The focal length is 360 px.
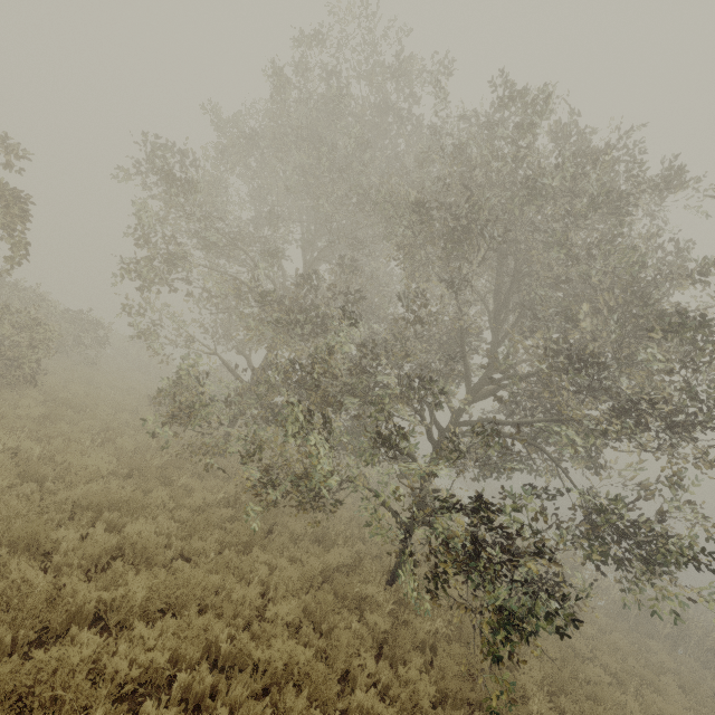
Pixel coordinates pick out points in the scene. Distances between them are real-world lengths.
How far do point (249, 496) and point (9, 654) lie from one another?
6.77m

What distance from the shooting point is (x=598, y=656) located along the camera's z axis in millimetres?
10258

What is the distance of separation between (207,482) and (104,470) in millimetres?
2888

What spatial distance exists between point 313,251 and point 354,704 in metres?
13.1

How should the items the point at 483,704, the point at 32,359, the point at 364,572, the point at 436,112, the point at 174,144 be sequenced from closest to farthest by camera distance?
the point at 483,704 < the point at 436,112 < the point at 364,572 < the point at 174,144 < the point at 32,359

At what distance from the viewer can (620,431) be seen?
6.28m

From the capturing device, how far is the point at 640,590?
7.29m

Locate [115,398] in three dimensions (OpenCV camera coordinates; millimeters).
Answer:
(-9800, 1652, 14484)

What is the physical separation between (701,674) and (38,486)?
71.3ft

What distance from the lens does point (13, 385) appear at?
11289 mm

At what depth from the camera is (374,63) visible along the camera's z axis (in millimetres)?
11359

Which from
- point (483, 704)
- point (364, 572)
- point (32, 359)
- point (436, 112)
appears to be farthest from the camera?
point (32, 359)

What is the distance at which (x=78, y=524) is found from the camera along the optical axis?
6.45 m

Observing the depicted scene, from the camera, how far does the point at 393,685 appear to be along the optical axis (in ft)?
19.8

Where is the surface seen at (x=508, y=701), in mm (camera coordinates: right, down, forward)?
(2173, 4932, 5133)

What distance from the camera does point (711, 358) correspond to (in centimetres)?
594

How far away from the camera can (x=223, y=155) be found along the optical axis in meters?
11.8

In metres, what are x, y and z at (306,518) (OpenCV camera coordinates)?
(-1.54, 4.90, 10.84)

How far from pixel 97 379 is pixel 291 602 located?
1475 cm

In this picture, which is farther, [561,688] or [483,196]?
[561,688]

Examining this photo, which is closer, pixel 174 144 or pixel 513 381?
pixel 513 381

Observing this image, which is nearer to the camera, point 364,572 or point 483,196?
point 483,196

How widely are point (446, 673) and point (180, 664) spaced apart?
4.69m
